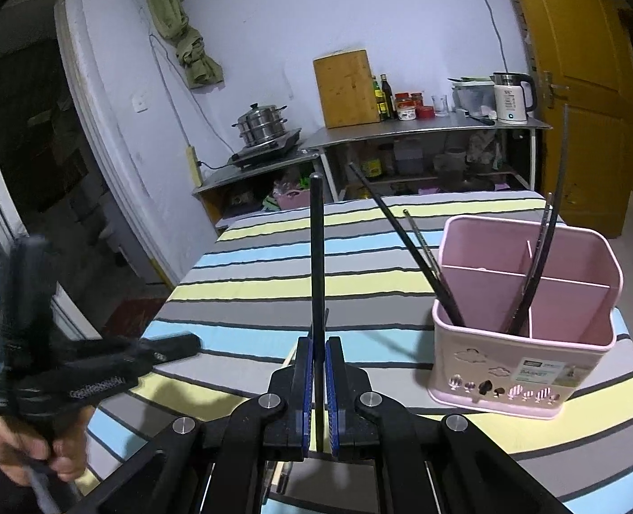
In the depth comparison of the surface at column 150, row 273 and the surface at column 351, row 407, the closer one is the surface at column 351, row 407.
In the depth comparison of the surface at column 161, row 411 and the surface at column 420, row 51, the closer one is the surface at column 161, row 411.
In the depth comparison of the surface at column 446, row 424 and the surface at column 136, row 234, the closer one is the surface at column 446, row 424.
